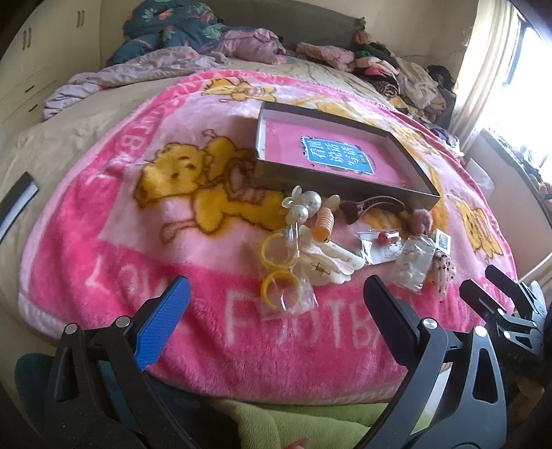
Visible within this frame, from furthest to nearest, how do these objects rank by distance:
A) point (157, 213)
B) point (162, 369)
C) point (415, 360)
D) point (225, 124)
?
point (225, 124) → point (157, 213) → point (162, 369) → point (415, 360)

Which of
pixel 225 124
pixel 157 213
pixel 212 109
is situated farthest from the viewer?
pixel 212 109

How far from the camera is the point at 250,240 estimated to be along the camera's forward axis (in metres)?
0.214

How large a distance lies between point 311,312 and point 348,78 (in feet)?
4.887

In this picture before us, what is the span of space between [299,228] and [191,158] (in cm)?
18.1

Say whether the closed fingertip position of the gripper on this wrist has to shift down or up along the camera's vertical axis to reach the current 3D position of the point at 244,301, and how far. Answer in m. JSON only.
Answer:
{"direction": "down", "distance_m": 0.037}

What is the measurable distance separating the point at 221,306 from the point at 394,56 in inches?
94.04

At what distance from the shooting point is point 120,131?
297mm

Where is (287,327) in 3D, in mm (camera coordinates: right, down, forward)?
(11, 95, 172)

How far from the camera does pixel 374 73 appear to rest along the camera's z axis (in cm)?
127.3

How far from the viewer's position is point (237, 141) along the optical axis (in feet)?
1.050

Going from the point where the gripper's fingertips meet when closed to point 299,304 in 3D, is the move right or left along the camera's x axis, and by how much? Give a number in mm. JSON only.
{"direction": "right", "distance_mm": 21}

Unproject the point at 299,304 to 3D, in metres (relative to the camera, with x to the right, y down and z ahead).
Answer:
(0.021, 0.073, 0.174)

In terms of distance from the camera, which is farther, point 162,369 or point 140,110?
point 140,110

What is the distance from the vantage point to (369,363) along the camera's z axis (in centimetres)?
16.5

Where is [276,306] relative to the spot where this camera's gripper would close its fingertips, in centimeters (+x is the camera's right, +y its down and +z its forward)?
(0.1, 4.0, 4.3)

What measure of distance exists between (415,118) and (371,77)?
1.599 ft

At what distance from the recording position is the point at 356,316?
0.609ft

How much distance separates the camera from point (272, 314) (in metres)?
0.176

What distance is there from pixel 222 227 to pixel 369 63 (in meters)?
1.801

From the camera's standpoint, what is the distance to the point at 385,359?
0.168 metres

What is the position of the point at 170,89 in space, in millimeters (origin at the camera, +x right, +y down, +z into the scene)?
(-274, -342, 432)

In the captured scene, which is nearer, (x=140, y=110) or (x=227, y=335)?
(x=227, y=335)

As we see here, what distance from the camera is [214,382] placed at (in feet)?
0.467

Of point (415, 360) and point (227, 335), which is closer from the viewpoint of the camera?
point (415, 360)

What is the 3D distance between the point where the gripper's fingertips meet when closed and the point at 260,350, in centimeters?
8.2

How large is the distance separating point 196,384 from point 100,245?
0.174 metres
